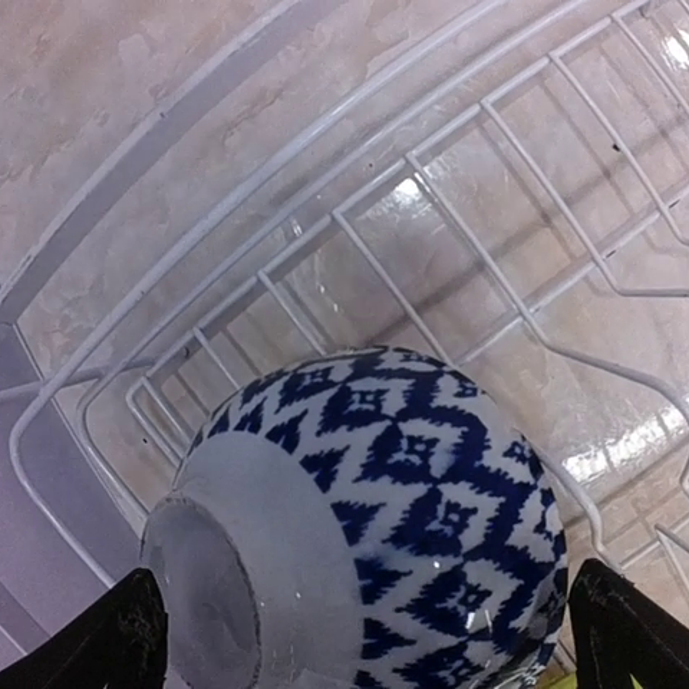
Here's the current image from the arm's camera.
### The blue-and-white patterned bowl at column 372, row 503: offset from the fingertips, in the hand frame?
A. right 0 centimeters; down 2 centimeters; forward 0 centimeters
B. right 0 centimeters; up 2 centimeters; forward 0 centimeters
B.

